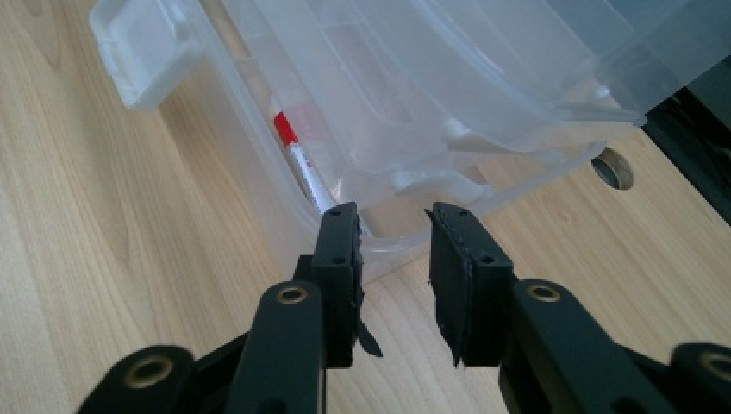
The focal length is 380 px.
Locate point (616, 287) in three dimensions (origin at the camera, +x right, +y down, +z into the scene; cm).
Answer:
(19.6, 6.1, 28.9)

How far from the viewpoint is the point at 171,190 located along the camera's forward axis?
0.736ft

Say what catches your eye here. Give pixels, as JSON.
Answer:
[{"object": "box", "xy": [431, 85]}]

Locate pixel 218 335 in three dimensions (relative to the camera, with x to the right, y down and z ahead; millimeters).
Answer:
(-77, 67, 197)

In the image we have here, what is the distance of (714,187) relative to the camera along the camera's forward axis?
150.6 cm

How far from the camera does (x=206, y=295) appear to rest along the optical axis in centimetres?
20.4

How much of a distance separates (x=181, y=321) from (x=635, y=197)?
1.255 ft

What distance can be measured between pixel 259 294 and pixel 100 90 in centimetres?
17.0

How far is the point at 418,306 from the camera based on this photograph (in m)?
0.236

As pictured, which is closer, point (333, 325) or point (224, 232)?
point (333, 325)

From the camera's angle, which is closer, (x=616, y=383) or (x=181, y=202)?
(x=616, y=383)

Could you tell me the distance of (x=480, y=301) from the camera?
3.01 inches

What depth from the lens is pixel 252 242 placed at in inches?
8.83

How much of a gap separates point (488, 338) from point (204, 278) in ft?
0.569

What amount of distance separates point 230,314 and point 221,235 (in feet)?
0.154

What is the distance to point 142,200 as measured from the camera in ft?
0.712

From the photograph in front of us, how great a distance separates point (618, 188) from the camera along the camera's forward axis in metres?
0.341

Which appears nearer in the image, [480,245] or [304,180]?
[480,245]
